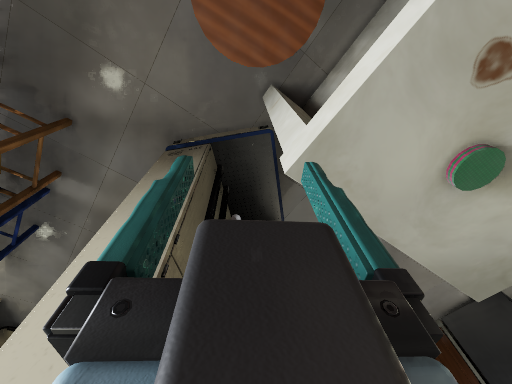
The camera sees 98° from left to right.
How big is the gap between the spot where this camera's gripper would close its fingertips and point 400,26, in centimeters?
37.0

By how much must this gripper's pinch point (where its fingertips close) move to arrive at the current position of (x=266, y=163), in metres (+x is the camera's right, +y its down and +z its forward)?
(0.065, -0.146, 1.114)

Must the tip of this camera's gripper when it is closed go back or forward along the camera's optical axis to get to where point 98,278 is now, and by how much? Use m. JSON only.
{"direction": "back", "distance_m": 0.100}

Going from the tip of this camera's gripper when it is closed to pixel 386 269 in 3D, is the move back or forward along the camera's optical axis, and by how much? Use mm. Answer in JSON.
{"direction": "back", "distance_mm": 87}

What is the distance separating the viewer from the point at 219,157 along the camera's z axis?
1.251 m

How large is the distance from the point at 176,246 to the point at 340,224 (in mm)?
544

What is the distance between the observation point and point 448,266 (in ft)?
1.956

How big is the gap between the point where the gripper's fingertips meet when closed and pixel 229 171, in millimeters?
1145

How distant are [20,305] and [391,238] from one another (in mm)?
3162

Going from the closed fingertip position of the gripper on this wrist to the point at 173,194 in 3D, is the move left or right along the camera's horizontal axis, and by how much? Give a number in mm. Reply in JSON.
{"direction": "left", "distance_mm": 38}

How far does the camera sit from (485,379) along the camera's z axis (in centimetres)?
210.6

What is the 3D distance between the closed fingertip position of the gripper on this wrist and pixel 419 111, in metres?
0.372

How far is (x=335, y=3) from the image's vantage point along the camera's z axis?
1.044m

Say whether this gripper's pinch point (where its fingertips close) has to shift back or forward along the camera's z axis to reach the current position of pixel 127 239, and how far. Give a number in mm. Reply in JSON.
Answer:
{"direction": "back", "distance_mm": 82}

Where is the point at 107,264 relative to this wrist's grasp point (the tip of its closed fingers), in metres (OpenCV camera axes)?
(-0.043, 0.041, -0.095)

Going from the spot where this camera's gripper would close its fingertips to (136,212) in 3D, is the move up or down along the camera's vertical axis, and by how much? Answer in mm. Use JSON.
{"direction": "down", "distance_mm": 26}

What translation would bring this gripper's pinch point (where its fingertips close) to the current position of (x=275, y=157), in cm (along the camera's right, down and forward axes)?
(11.5, -17.7, 109.7)

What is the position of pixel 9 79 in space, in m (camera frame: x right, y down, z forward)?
(-1.266, -0.578, 1.153)

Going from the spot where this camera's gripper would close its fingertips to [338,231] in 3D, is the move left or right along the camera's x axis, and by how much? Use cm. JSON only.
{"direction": "right", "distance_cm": 4.4}

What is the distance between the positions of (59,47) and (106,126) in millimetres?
394
